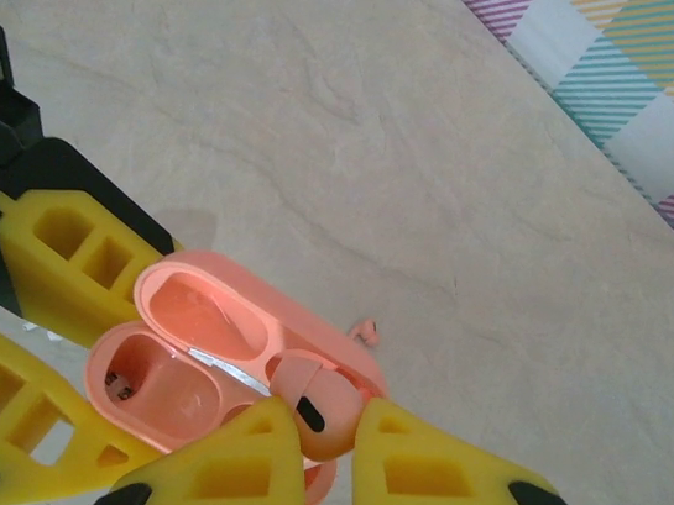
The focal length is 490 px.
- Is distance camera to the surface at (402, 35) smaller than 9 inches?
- No.
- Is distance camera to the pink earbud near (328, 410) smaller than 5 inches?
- Yes.
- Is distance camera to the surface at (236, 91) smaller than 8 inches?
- No.
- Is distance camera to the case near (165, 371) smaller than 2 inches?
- No.
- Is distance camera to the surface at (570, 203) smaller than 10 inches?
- No.
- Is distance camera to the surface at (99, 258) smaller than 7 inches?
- Yes.
